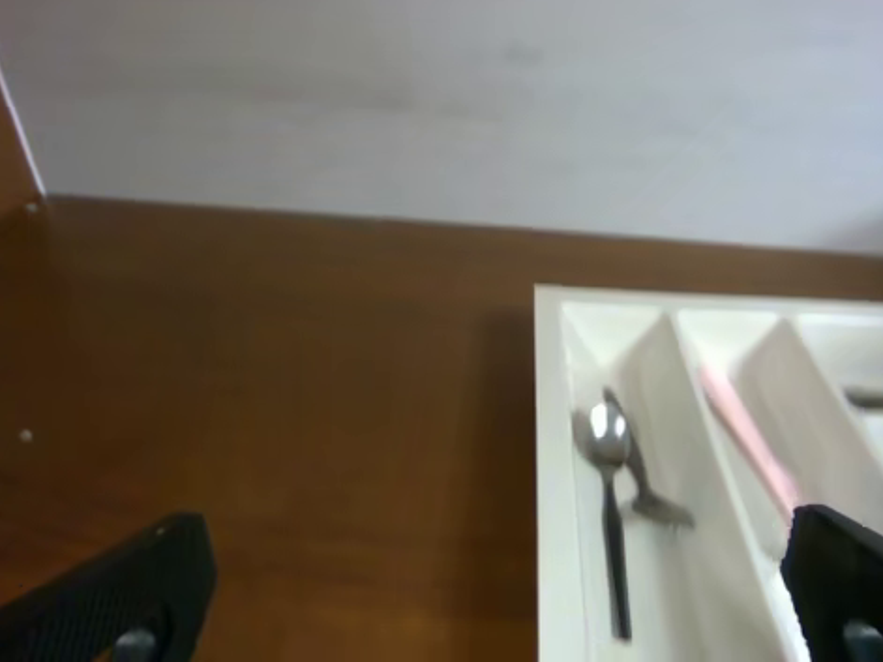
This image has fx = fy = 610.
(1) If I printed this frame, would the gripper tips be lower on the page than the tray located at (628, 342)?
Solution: Yes
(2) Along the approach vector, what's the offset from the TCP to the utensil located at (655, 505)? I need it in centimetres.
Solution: 18.9 cm
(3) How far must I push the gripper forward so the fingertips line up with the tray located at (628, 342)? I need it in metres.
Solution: 0.310 m
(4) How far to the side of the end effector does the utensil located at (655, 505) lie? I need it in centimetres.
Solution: Right: 8.4 cm
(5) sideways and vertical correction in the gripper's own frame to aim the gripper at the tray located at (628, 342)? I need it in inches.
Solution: Right: 3.4 in; down: 5.0 in
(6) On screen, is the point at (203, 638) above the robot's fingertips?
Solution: No
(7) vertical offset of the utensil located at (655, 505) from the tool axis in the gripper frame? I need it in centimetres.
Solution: Down: 16.6 cm
